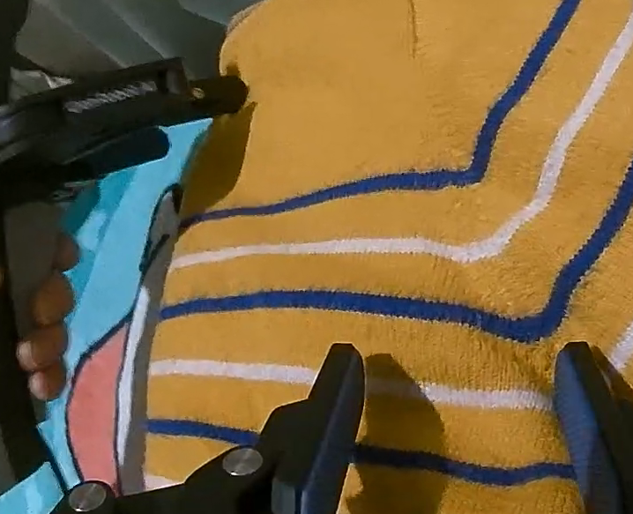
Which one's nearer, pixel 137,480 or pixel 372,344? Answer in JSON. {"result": "pixel 372,344"}
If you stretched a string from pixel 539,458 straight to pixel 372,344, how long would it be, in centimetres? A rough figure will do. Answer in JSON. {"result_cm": 5}
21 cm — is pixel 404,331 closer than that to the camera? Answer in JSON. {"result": true}
